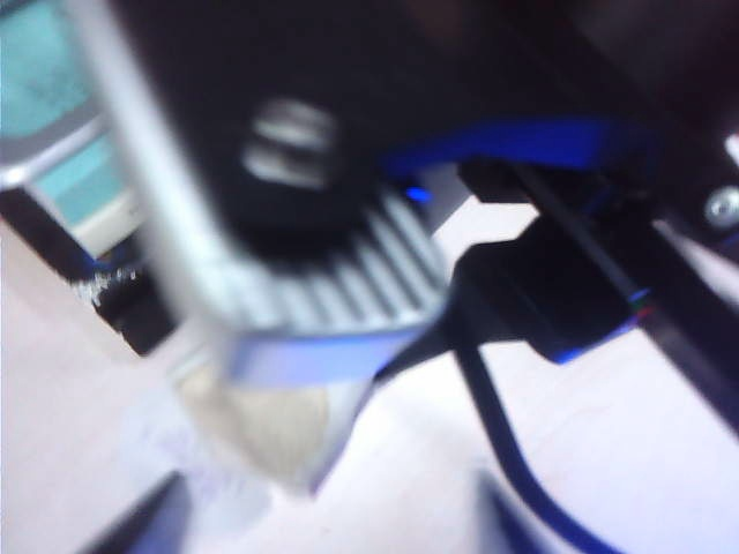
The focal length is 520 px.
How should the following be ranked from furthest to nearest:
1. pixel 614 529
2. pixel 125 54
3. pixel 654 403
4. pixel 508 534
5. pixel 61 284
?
pixel 61 284
pixel 654 403
pixel 614 529
pixel 508 534
pixel 125 54

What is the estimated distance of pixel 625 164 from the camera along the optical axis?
0.293 feet

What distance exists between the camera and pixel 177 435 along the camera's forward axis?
28.4cm

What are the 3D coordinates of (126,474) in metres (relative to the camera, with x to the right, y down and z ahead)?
(-0.131, 0.102, 0.274)

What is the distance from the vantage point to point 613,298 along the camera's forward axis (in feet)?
0.33

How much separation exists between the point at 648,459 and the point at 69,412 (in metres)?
0.31

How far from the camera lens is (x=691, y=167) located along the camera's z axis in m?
0.09

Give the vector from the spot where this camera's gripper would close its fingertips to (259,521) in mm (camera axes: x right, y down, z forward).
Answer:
(-51, 83, 168)

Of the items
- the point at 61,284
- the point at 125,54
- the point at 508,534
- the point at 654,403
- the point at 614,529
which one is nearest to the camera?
the point at 125,54

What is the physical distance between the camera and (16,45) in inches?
11.80

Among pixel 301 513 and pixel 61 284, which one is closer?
pixel 301 513

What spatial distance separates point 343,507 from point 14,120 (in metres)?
0.26

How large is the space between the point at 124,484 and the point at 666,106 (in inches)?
11.42

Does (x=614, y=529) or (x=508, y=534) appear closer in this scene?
(x=508, y=534)

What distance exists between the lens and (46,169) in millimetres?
252

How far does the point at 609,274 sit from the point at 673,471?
0.23 meters

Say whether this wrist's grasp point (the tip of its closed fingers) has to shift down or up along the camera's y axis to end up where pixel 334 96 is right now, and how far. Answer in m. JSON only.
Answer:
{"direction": "up", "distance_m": 0.057}

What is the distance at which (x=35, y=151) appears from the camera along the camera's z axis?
25.2 cm

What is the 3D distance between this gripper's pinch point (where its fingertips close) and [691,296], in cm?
7.5

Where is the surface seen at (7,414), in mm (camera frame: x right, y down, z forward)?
(-205, 75, 290)

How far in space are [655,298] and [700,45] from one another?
1.69 inches

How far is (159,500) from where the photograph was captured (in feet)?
0.28

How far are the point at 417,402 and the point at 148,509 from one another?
8.68 inches

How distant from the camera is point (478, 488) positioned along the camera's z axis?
0.27 metres

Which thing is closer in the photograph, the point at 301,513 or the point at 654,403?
the point at 301,513

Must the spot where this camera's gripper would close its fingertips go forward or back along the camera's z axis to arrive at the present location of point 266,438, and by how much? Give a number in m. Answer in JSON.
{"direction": "forward", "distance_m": 0.063}

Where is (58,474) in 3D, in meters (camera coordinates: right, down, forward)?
(-0.167, 0.103, 0.274)
